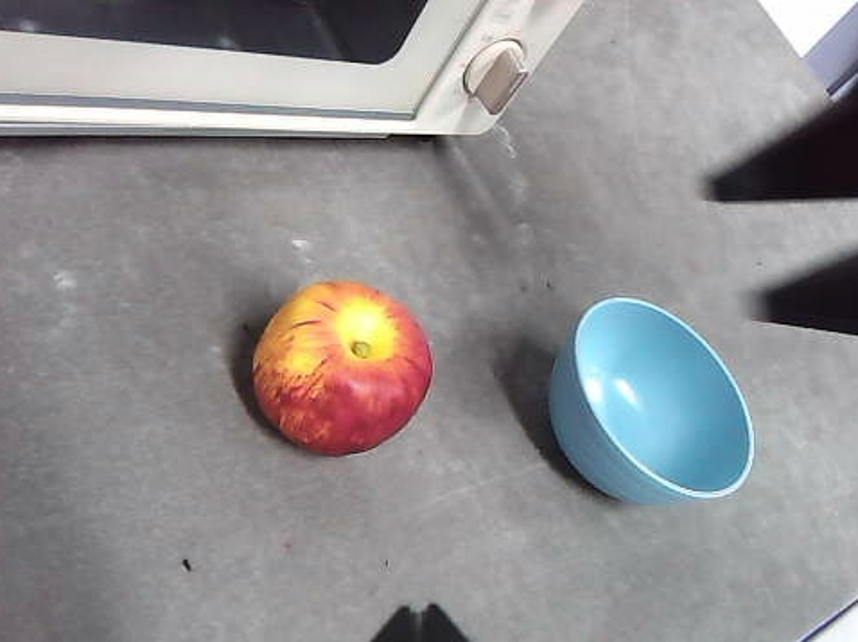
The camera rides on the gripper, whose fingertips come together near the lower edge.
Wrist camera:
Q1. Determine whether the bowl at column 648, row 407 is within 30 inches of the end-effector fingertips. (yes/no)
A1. Yes.

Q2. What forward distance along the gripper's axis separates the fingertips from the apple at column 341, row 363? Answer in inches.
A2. The apple at column 341, row 363 is 8.2 inches ahead.

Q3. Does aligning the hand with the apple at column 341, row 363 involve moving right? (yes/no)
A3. No.

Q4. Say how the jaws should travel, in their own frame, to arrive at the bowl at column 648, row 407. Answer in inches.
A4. The gripper should go 5.3 inches right, 3.4 inches down and 14.1 inches forward.

